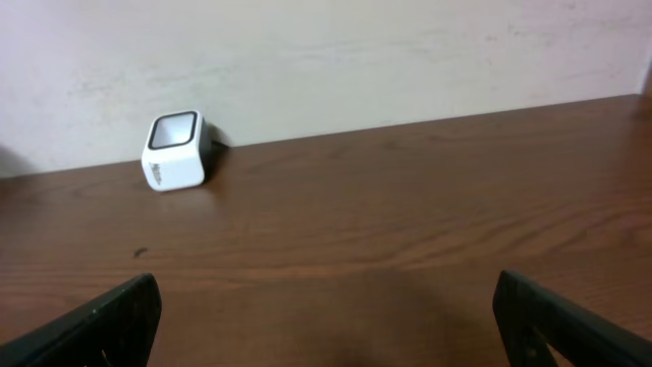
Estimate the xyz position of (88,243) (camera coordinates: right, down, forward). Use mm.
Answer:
(-305, 79, 425)

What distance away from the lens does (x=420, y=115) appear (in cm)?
58.4

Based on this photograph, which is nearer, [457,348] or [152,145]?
[457,348]

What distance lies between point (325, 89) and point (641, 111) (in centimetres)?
48.8

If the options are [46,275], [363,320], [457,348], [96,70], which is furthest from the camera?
[96,70]

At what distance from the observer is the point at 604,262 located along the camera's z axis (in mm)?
281

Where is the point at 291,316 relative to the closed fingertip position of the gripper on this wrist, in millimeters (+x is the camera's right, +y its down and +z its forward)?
(-27, 81, 190)

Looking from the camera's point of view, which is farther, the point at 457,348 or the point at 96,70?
the point at 96,70

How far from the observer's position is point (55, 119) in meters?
0.595

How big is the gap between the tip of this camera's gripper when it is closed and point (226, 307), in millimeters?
240

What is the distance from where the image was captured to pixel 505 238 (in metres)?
0.322

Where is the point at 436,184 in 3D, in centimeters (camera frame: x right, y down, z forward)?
(14.4, 0.2, 41.8)

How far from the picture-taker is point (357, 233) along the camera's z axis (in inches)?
14.24

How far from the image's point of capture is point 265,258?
0.351m

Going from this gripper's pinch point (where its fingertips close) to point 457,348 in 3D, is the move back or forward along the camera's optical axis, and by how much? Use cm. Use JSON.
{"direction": "forward", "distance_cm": 14.4}

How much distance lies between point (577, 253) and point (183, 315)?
36.1cm

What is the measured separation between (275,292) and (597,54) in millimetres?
618

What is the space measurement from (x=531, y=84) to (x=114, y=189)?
28.43 inches

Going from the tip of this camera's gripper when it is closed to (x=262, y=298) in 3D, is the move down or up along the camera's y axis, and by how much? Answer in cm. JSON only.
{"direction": "down", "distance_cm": 7.3}

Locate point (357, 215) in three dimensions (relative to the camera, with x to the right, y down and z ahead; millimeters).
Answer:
(40, 39, 388)

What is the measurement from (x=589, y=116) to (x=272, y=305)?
549mm

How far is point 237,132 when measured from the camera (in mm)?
604

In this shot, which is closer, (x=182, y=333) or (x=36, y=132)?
(x=182, y=333)

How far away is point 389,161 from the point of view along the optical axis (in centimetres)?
48.5

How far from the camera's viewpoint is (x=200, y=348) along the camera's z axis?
0.890 feet

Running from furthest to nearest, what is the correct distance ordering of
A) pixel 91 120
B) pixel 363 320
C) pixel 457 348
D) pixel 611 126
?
pixel 91 120
pixel 611 126
pixel 363 320
pixel 457 348

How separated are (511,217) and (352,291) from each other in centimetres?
18.8
